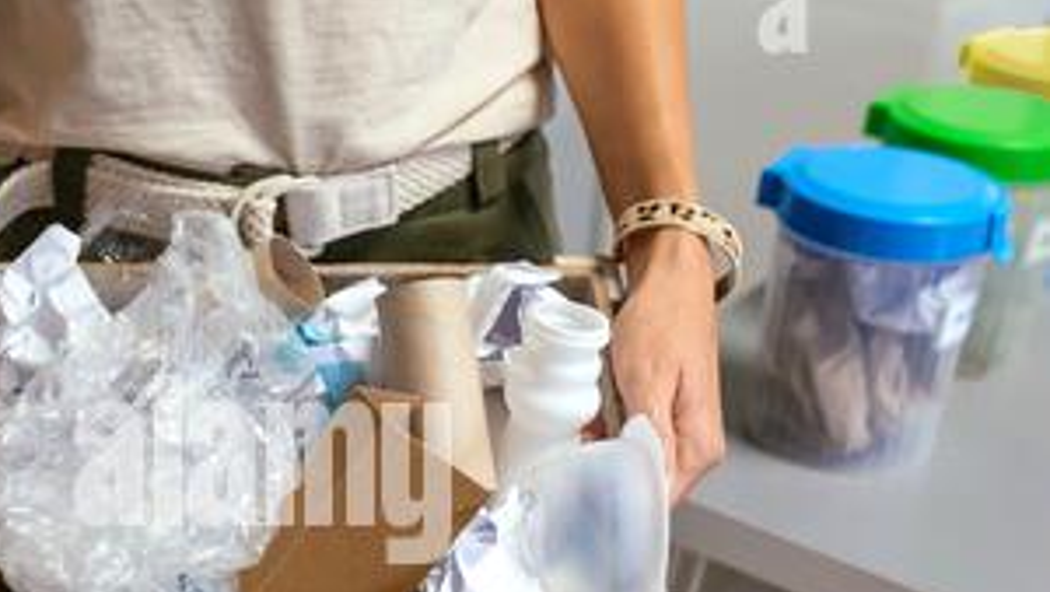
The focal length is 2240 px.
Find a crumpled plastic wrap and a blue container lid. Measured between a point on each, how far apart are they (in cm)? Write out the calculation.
Crumpled plastic wrap: pixel (131, 436), depth ≈ 105.2 cm
Blue container lid: pixel (890, 204), depth ≈ 128.5 cm
Difference across the image ≈ 44.5 cm
Depth difference = 128.5 − 105.2 = 23.3 cm
Total distance = √(difference across the image² + depth difference²) = √(44.5² + 23.3²) = 50.2 cm
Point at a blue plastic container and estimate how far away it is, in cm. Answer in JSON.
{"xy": [869, 299], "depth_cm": 132.2}
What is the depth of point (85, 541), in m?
1.021
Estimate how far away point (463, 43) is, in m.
1.208
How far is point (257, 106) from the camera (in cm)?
119.9
